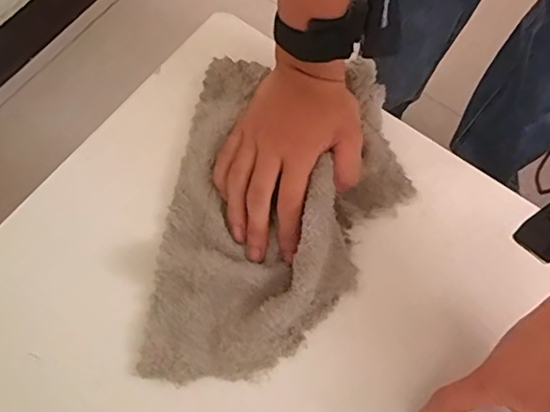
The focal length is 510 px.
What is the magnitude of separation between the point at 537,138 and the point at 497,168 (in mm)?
69

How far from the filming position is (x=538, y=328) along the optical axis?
1.072ft

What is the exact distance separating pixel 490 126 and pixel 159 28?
0.691m

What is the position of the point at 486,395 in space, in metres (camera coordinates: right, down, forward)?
(0.137, 0.122, 0.329)

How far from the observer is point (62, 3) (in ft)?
3.247

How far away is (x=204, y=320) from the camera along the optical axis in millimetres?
373

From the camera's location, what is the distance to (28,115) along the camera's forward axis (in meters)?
0.966

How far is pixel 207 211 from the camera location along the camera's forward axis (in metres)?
0.398

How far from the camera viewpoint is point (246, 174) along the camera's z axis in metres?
0.394

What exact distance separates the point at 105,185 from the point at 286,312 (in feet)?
0.606

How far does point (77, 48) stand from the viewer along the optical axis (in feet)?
3.366

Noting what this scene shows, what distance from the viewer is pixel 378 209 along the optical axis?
1.374ft

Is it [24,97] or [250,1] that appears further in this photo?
[250,1]

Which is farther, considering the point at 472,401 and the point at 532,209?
the point at 532,209

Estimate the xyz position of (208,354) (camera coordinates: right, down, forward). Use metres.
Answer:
(-0.048, 0.107, 0.366)

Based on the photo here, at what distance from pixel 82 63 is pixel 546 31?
2.714ft

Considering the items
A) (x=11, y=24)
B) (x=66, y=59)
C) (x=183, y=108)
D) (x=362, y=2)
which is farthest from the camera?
(x=66, y=59)

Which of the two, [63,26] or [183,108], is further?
[63,26]

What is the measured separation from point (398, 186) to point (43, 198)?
0.289 meters

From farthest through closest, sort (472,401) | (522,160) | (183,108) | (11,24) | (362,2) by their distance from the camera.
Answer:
1. (11,24)
2. (522,160)
3. (183,108)
4. (362,2)
5. (472,401)

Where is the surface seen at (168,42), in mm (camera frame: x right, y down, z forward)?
(-226, -346, 1073)

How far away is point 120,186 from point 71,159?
4.5 cm

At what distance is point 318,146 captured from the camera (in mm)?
400
